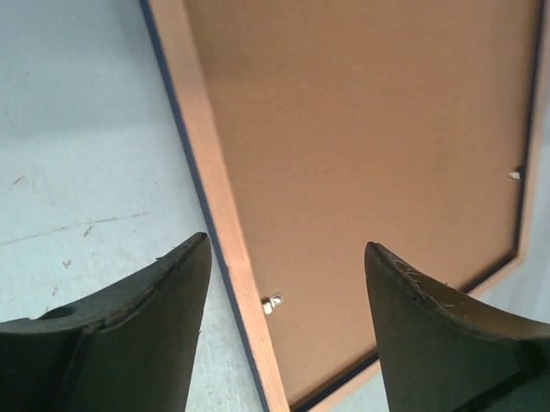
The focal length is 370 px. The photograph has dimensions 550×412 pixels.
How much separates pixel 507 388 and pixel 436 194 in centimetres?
28.7

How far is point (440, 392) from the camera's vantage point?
0.239ft

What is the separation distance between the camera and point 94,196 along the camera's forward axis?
0.601ft

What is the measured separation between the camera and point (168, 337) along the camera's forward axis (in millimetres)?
96

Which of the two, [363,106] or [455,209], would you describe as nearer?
[363,106]

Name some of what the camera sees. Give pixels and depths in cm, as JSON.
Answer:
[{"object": "board", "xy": [373, 129], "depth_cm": 25.9}]

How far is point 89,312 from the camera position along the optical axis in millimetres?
82

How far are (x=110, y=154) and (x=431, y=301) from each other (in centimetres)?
15.8

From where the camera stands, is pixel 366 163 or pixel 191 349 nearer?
pixel 191 349

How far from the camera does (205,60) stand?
186 mm

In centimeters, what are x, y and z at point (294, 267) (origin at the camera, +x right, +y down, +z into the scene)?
(1.4, 4.3, 25.9)

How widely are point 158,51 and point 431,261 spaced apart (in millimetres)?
293

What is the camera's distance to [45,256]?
0.18 m

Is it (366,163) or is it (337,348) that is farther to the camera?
(337,348)

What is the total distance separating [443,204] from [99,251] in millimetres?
280

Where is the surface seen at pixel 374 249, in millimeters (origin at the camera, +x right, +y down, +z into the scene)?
(37, 16, 134)

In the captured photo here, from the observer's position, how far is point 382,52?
244 millimetres

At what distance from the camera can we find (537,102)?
35.5 centimetres
